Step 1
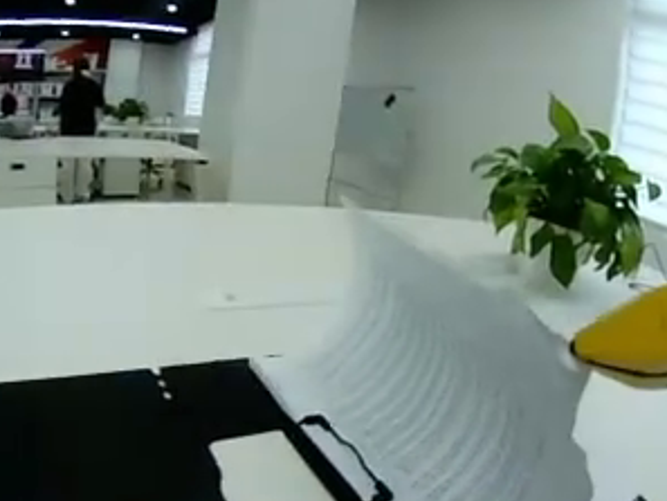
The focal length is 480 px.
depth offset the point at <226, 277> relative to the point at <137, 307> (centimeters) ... 13
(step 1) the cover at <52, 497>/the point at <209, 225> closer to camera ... cover at <52, 497>
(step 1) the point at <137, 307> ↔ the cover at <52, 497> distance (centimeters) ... 30
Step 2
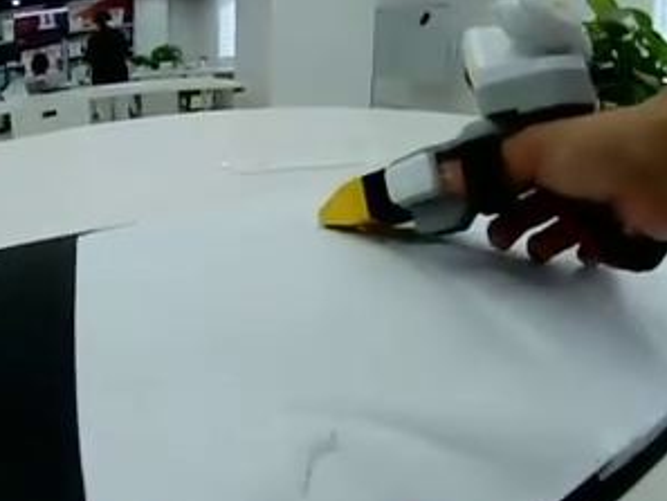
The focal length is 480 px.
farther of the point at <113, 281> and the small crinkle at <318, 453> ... point at <113, 281>
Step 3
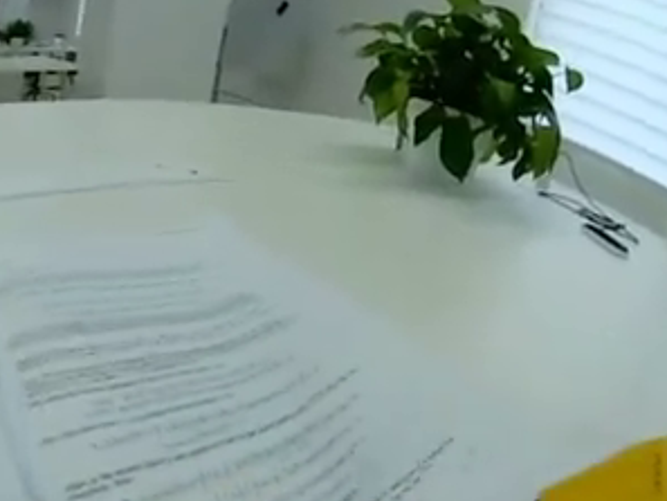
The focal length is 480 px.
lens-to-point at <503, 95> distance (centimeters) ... 62
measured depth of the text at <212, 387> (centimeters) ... 18
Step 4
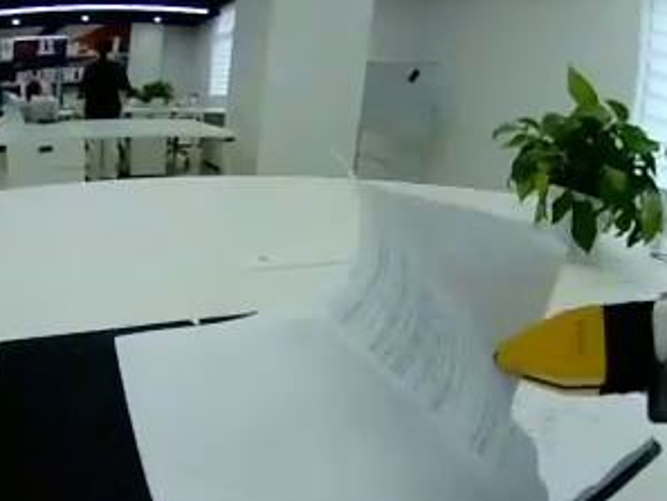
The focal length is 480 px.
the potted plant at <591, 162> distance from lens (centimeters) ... 83
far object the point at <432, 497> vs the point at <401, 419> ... point at <401, 419>
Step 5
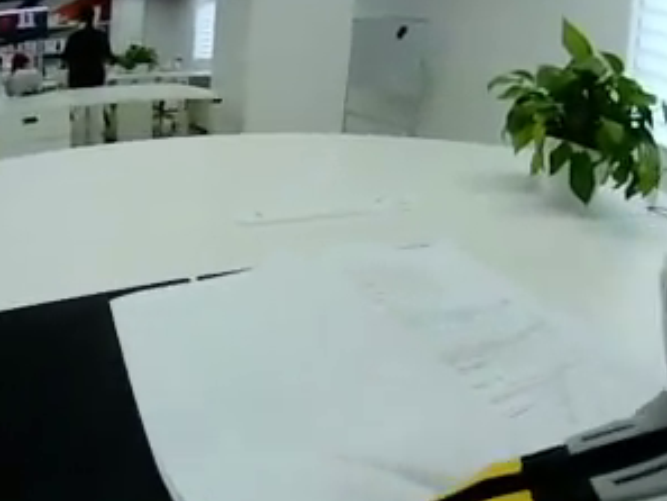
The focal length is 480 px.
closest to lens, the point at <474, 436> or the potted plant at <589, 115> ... point at <474, 436>
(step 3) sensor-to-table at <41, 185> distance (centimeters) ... 37
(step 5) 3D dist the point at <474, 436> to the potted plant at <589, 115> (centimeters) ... 80
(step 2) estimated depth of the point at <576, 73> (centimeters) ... 21
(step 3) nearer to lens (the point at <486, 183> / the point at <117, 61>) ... point at <486, 183>
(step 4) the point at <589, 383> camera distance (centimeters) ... 14
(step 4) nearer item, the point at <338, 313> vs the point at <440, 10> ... point at <338, 313>
